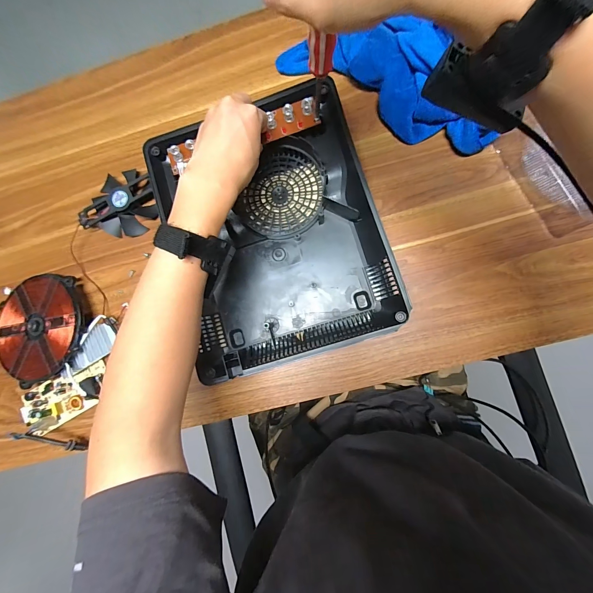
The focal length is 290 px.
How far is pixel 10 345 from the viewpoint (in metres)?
0.43

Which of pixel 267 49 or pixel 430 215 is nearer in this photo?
pixel 430 215

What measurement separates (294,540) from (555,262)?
1.491 ft

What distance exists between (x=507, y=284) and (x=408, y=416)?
25.9 cm

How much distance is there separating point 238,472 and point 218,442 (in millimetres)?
62

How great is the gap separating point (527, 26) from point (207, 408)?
0.47 m

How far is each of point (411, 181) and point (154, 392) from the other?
15.92 inches

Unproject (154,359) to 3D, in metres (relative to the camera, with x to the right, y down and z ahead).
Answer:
(-0.117, 0.052, 0.236)

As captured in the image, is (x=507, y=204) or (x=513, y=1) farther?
(x=507, y=204)

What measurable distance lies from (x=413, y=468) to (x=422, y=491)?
3.7cm

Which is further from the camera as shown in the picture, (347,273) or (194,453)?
(194,453)

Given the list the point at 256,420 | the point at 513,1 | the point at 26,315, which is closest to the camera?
the point at 513,1

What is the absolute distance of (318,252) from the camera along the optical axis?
0.40 m

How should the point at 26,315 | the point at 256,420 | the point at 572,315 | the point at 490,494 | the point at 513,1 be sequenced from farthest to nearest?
the point at 256,420 → the point at 26,315 → the point at 572,315 → the point at 490,494 → the point at 513,1

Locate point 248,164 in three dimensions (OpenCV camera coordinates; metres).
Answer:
(-0.051, -0.139, 0.303)

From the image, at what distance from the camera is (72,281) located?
0.43m

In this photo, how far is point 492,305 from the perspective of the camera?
1.259ft

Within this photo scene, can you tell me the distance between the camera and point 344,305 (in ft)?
1.26

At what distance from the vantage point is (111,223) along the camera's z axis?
0.44 meters

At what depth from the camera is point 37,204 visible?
465mm

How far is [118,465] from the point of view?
8.41 inches

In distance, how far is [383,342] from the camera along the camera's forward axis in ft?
1.29

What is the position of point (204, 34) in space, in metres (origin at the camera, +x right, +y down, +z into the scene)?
(-0.150, -0.428, 0.468)
